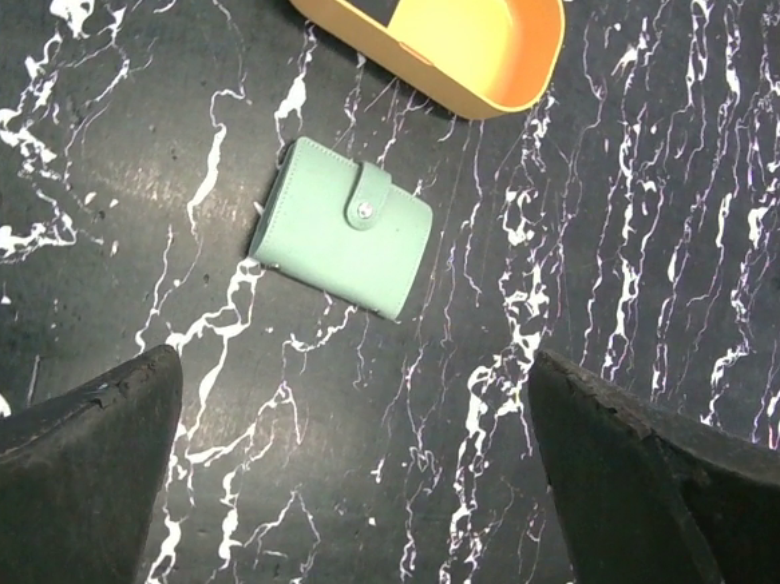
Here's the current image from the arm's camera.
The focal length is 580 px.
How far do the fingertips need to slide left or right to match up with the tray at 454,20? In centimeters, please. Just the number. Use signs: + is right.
6.3
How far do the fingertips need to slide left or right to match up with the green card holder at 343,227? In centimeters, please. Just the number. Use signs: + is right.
-0.9
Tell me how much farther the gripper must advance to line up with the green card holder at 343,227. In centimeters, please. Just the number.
16.6
